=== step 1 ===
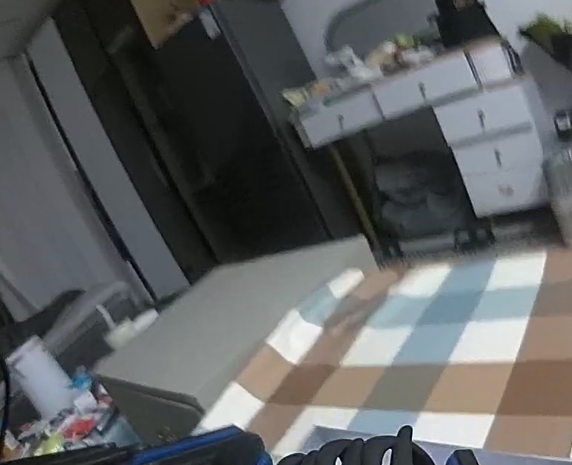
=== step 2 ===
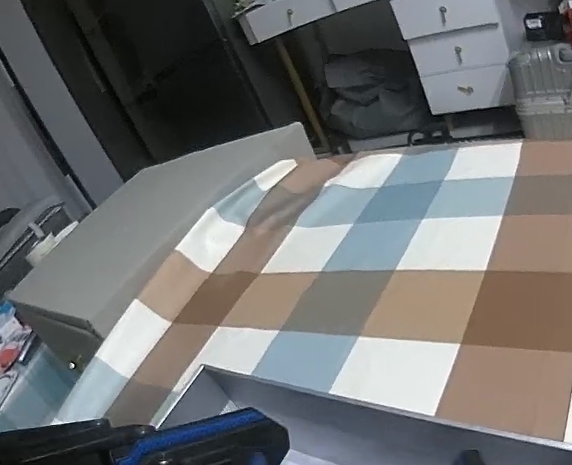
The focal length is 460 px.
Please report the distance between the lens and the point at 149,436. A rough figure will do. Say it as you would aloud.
Fifteen centimetres.
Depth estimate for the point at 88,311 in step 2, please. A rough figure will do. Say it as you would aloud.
Thirty-eight centimetres.
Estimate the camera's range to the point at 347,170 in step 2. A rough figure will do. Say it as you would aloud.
Forty-eight centimetres.
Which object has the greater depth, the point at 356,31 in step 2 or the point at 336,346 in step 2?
The point at 356,31 in step 2.
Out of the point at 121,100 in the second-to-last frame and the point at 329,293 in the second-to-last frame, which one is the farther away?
The point at 121,100 in the second-to-last frame.
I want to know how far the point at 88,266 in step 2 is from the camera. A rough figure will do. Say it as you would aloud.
Fifty centimetres.
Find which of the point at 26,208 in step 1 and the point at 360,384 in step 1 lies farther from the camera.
The point at 26,208 in step 1.
